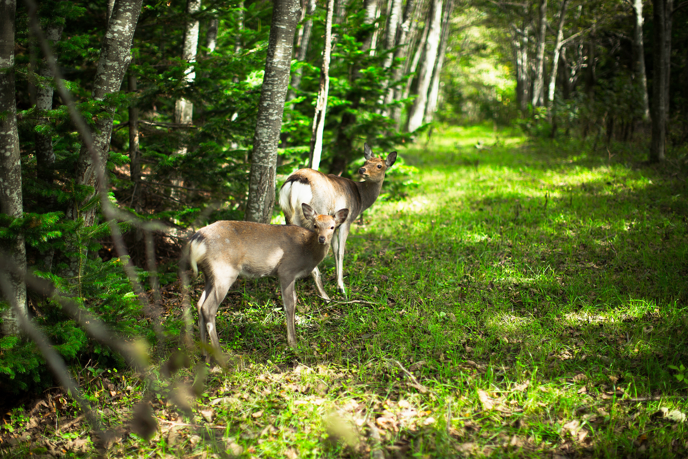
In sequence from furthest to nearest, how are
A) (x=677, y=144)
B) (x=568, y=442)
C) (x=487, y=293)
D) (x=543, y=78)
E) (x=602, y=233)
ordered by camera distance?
(x=543, y=78) > (x=677, y=144) > (x=602, y=233) > (x=487, y=293) > (x=568, y=442)

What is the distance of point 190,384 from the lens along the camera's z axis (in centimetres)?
394

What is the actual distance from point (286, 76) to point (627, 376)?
509 cm

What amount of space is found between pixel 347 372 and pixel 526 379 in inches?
65.1

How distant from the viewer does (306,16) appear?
799 cm

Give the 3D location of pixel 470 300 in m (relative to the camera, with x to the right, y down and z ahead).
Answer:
(1.57, 0.88, 5.11)

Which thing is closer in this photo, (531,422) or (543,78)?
(531,422)

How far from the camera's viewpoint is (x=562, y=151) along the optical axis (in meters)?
13.4

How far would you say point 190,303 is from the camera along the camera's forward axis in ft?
17.0

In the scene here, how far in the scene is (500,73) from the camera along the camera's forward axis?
1392 inches

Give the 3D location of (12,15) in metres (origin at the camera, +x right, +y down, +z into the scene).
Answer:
(-2.74, -1.77, 3.42)

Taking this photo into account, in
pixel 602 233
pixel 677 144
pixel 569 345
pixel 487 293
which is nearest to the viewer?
pixel 569 345

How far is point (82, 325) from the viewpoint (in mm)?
3838

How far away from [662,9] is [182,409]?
13.0 m

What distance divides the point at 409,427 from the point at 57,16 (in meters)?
4.91

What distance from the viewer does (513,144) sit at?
16.8 meters

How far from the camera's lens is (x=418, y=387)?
3.69 m

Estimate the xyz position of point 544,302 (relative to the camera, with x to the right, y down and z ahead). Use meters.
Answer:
(2.42, 0.88, 4.99)

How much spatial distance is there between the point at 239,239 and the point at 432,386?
242cm

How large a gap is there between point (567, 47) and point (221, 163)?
2252 cm

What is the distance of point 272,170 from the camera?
5756 millimetres

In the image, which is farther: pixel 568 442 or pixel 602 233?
pixel 602 233

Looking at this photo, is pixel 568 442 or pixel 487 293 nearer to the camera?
pixel 568 442
